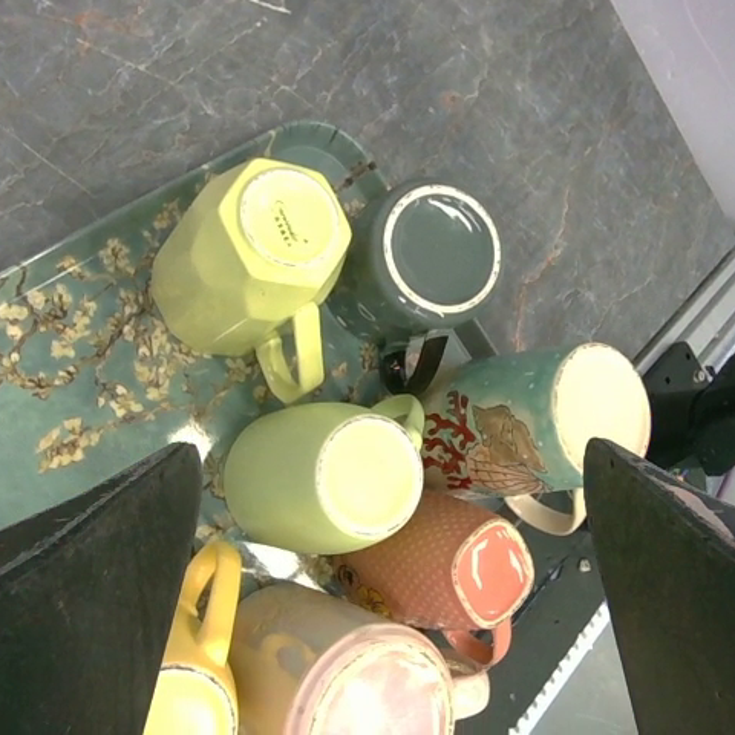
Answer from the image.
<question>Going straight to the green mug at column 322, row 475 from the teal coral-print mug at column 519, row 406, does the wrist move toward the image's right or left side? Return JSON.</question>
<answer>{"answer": "left"}</answer>
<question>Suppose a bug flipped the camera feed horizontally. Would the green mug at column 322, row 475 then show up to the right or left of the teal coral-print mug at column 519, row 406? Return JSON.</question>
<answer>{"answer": "right"}</answer>
